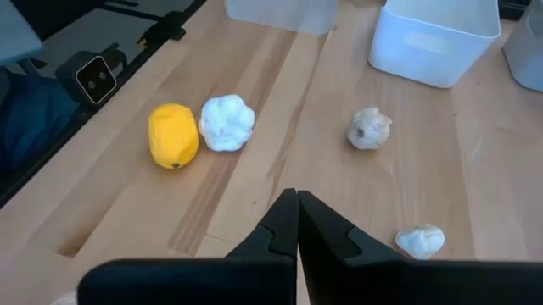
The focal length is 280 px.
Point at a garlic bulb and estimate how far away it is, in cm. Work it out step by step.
Location: (368, 134)
Endpoints: (354, 145), (381, 113)
Apparent span = √((381 - 354)² + (145 - 113)²) = 42 px
Real span ≈ 4.2 cm
Depth = focal length · real span / apparent span = 280 · 4.2 / 42 = 28.0 cm
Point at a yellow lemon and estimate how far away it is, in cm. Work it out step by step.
Location: (172, 122)
Endpoints: (173, 103), (173, 168)
Apparent span = 168 - 103 = 65 px
Real span ≈ 6.3 cm
Depth = focal length · real span / apparent span = 280 · 6.3 / 65 = 27.1 cm
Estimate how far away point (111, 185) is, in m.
0.266
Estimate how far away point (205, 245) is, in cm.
23.6
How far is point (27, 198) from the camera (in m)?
0.254
